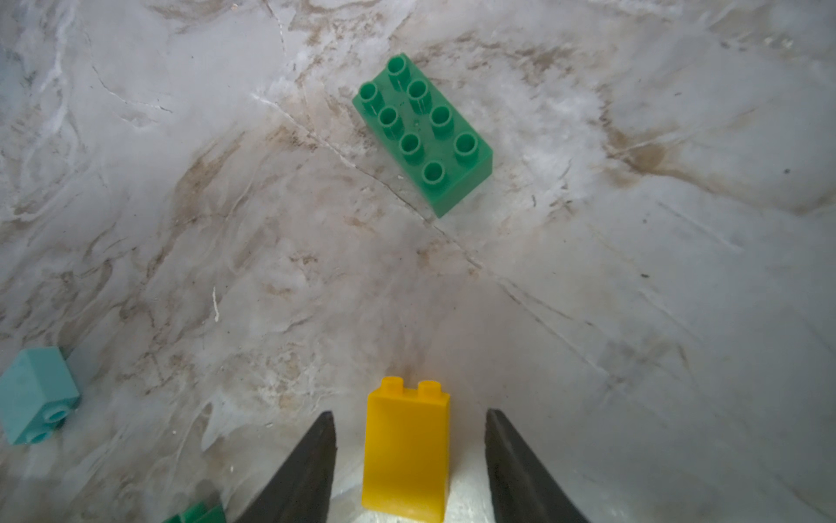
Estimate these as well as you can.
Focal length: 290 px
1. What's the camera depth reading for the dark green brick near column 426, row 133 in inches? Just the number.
4.9
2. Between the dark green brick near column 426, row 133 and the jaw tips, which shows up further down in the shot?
the jaw tips
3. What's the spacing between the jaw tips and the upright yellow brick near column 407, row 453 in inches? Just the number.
0.9
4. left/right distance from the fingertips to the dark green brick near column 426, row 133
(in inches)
right by 0.2
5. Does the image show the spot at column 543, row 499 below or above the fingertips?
below
